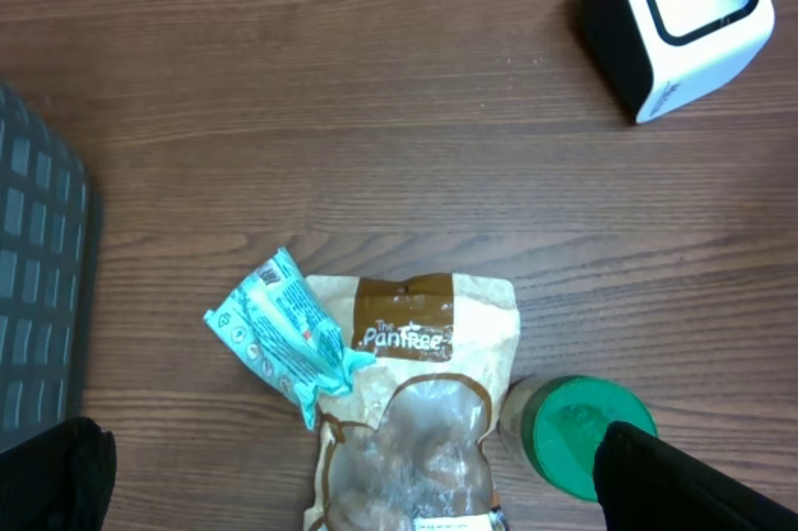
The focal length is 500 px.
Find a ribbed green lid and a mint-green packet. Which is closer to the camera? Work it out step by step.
Ribbed green lid: at (577, 402), depth ≈ 26.6 cm
Mint-green packet: at (270, 320), depth ≈ 33.8 cm
Depths: 26.6 < 33.8
Closer to the camera: ribbed green lid
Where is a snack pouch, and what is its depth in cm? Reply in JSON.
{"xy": [405, 487], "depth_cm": 31.0}
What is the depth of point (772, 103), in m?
0.372
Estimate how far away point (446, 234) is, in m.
0.376
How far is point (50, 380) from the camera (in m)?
0.323
